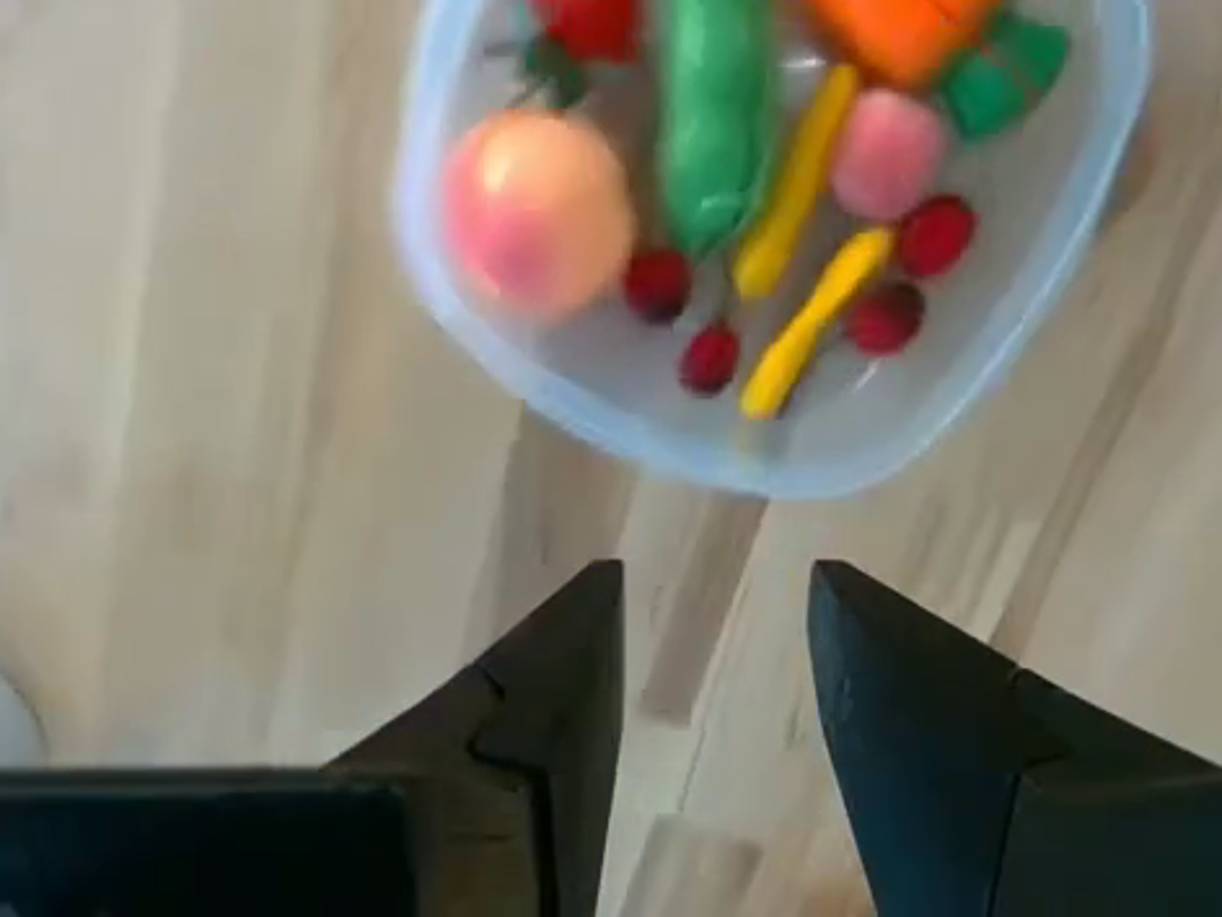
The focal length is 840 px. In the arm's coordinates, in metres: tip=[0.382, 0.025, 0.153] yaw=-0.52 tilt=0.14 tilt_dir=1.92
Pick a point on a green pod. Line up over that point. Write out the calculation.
Green pod: at (713, 120)
Spot straight below the gripper: (744, 393)
Gap right in the picture ≈ -0.010 m
Gap up in the picture ≈ 0.075 m
Picture right, in the arm's axes = (cos(yaw), sin(yaw)) = (cos(-0.52), sin(-0.52)) = (0.868, -0.497)
Picture up, in the arm's axes = (-sin(yaw), cos(yaw)) = (0.497, 0.868)
Move = gap right × picture right + gap up × picture up = -0.010 × (0.868, -0.497) + 0.075 × (0.497, 0.868) = (0.029, 0.070) m
Goal = tip + move = (0.382, 0.025) + (0.029, 0.070) = (0.411, 0.095) m
Length of the move = √(0.029² + 0.070²) = 0.076 m
Lined up to begin with (within 0.02 m)? 0.076 ≥ 0.02, so no
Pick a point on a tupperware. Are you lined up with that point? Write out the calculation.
Tupperware: at (767, 218)
Spot straight below the gripper: (744, 393)
Gap right in the picture ≈ 0.005 m
Gap up in the picture ≈ 0.051 m
Picture right, in the arm's axes = (cos(yaw), sin(yaw)) = (cos(-0.52), sin(-0.52)) = (0.868, -0.497)
Picture up, in the arm's axes = (-sin(yaw), cos(yaw)) = (0.497, 0.868)
Move = gap right × picture right + gap up × picture up = 0.005 × (0.868, -0.497) + 0.051 × (0.497, 0.868) = (0.030, 0.042) m
Goal = tip + move = (0.382, 0.025) + (0.030, 0.042) = (0.412, 0.067) m
Length of the move = √(0.030² + 0.042²) = 0.052 m
Lined up (within 0.02 m)? 0.052 ≥ 0.02, so no
